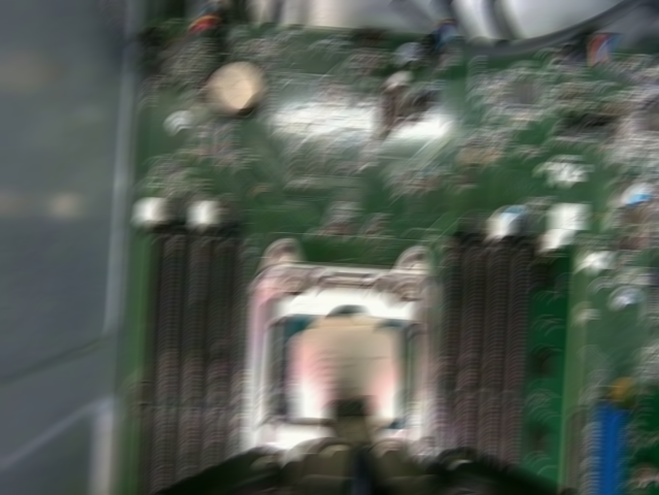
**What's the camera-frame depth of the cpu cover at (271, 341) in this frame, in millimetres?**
167 millimetres or so.

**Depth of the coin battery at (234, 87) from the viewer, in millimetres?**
Maybe 166 millimetres.

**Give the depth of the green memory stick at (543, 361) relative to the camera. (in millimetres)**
The depth is 156 millimetres.

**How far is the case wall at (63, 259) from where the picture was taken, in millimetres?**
About 128 millimetres.

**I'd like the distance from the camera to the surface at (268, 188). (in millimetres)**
The camera is 172 millimetres from the surface at (268, 188).

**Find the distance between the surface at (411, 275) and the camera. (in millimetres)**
168 millimetres or so.

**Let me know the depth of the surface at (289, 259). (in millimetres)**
About 171 millimetres.

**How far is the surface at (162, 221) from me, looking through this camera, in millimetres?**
About 159 millimetres from the camera.

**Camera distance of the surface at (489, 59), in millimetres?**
Around 176 millimetres.

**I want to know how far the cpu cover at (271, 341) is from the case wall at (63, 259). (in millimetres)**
Straight line: 80 millimetres.

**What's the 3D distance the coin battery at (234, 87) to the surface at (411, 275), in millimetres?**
Looks like 106 millimetres.

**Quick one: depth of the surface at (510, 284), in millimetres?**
About 170 millimetres from the camera.

